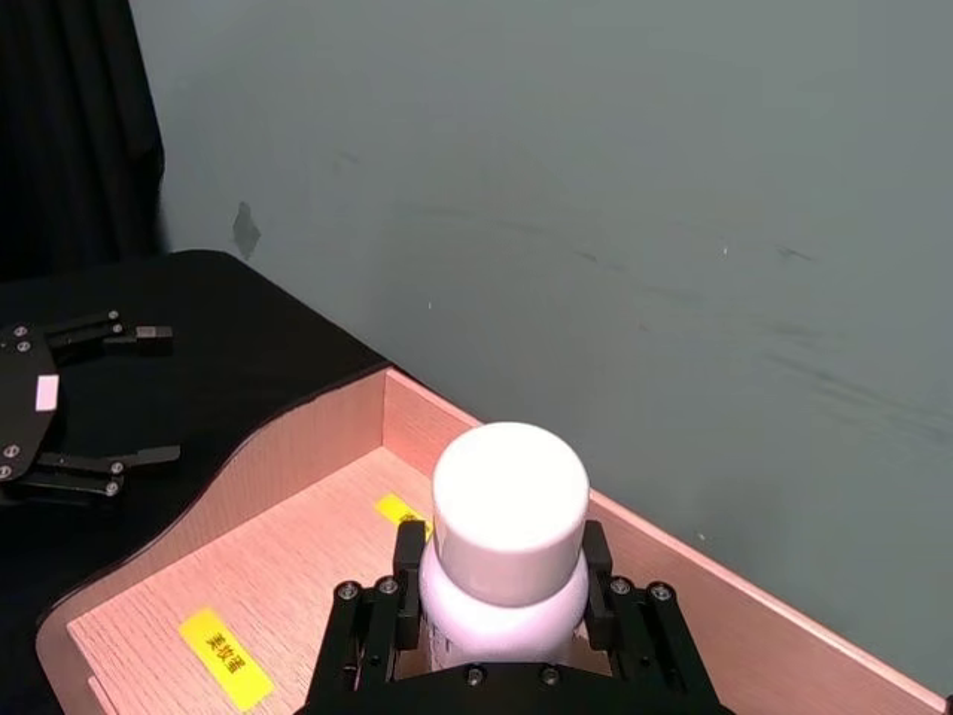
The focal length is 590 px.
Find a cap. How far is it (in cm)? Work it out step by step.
Pixel: (511, 484)
Opposite edges: (511, 423), (511, 605)
Size in the image = 605 - 423 = 182 px
True size ~ 3.9 cm
Distance from the camera = focal length * true size / size in the image = 590 * 3.9 / 182 = 12.6 cm
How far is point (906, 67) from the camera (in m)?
0.257
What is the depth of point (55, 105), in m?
0.759
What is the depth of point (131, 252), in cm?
87.8
